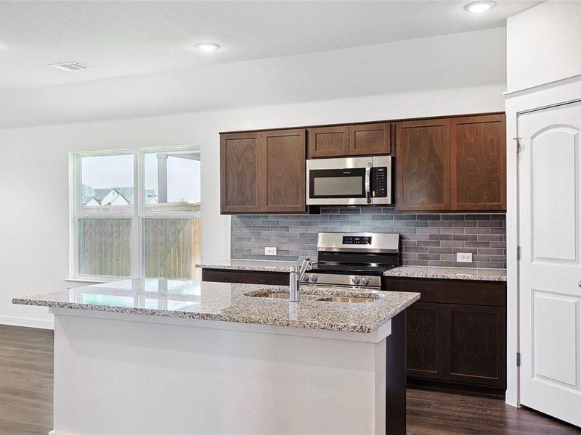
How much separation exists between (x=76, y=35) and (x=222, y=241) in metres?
2.39

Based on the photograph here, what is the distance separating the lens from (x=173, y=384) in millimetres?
2799

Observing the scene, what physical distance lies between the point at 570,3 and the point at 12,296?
21.2 feet

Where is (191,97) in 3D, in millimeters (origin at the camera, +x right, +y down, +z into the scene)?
(-978, -1185, 5500)

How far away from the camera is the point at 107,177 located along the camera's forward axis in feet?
20.8

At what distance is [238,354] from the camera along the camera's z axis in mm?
2664

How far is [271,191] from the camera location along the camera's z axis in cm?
507

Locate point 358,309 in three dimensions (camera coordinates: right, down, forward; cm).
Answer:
(30, 41, 251)

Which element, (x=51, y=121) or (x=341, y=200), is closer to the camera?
(x=341, y=200)

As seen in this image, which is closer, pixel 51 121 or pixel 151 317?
pixel 151 317

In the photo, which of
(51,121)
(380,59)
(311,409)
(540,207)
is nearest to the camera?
(311,409)

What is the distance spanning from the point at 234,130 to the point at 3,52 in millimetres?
2092

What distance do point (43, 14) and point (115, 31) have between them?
508 mm

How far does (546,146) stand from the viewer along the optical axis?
3.62m

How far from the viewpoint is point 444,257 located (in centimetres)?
479

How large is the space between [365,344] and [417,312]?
6.38 ft

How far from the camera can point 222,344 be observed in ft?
8.85

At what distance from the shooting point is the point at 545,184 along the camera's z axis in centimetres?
363

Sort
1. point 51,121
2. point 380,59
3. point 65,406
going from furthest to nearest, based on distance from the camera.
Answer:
point 51,121 → point 380,59 → point 65,406

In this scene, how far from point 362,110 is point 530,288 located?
2115 millimetres

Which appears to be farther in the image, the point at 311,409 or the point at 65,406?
the point at 65,406

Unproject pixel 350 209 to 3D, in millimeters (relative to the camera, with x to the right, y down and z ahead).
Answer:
(545, -76, 5103)

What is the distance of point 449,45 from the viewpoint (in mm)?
4258
